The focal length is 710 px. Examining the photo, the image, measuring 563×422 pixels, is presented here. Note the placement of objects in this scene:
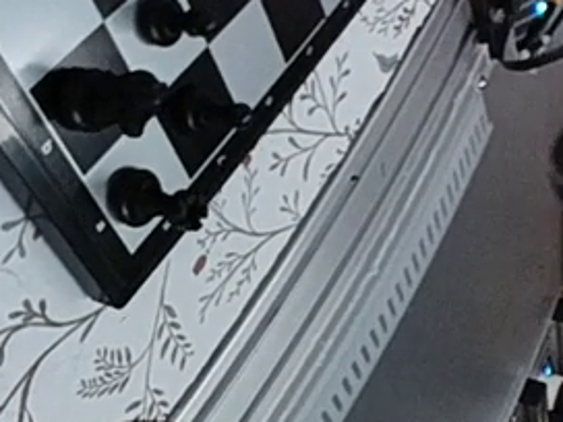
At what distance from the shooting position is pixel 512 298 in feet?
2.046

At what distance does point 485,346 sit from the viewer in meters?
0.585

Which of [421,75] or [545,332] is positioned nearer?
[421,75]

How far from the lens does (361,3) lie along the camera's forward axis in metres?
0.300

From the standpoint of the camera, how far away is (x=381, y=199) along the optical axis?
0.379 m

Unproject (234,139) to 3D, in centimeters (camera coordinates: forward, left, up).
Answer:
(24.5, 1.6, 2.5)

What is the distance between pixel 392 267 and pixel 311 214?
90mm

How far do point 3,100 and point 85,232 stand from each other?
0.048m

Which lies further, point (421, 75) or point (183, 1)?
point (421, 75)

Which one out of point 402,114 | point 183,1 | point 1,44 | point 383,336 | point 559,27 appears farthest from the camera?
point 559,27

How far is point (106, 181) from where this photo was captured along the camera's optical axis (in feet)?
0.660

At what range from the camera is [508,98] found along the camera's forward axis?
519mm

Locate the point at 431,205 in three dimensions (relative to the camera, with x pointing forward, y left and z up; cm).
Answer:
(42.7, -9.2, 0.2)

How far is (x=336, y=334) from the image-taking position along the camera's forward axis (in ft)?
1.176

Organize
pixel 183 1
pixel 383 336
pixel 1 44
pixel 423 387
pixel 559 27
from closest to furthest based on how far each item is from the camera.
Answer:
pixel 1 44 < pixel 183 1 < pixel 383 336 < pixel 423 387 < pixel 559 27

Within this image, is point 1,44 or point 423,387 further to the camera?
point 423,387

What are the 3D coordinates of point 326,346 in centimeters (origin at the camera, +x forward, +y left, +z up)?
(35.0, -2.3, -6.8)

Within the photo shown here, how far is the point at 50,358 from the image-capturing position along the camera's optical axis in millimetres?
217

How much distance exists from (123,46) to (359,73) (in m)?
0.164

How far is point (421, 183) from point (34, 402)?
0.263m

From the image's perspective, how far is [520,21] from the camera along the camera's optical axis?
0.501 m

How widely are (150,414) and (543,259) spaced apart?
1.767ft

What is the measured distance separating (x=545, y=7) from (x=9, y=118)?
49.0 cm
